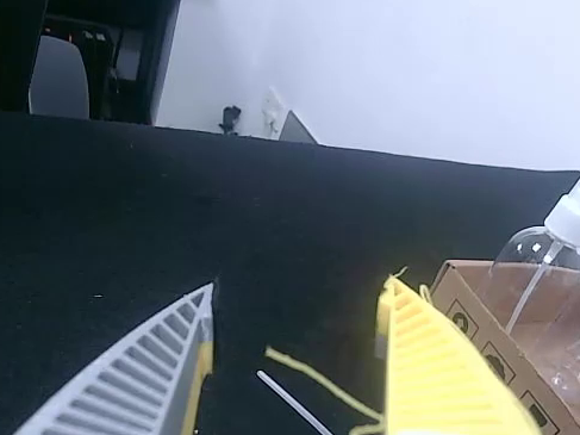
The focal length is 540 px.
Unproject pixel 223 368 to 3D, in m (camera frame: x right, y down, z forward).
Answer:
(-0.034, 0.078, 0.280)

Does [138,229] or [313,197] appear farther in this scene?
[313,197]

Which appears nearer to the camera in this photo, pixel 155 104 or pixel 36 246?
pixel 36 246

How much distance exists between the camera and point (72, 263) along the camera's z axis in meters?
0.309

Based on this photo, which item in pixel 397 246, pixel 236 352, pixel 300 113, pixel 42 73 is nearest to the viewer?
pixel 236 352

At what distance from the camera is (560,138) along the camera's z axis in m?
0.830

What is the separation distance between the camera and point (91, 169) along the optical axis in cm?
39.5

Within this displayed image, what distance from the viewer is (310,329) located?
32.7 centimetres

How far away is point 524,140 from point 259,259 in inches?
26.62

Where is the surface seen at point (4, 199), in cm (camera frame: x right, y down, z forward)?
(-18.0, -1.1, 33.7)

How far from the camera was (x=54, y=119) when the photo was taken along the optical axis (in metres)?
0.438

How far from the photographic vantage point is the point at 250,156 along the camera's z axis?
492mm

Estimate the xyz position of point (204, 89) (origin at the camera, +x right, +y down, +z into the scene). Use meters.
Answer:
(-0.330, -0.491, 2.063)

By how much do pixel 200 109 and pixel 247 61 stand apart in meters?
0.274

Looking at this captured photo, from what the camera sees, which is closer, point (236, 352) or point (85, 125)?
point (236, 352)

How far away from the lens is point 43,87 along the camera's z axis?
0.735 meters

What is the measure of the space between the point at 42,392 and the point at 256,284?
0.142 m

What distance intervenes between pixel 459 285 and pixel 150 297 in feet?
0.588

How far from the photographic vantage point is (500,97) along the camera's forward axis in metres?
0.936

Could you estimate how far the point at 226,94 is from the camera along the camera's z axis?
2069 millimetres

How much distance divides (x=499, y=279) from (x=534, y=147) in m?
0.623

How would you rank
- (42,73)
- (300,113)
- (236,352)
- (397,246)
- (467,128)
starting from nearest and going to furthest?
(236,352)
(397,246)
(42,73)
(467,128)
(300,113)

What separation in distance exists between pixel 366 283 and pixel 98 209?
0.191m
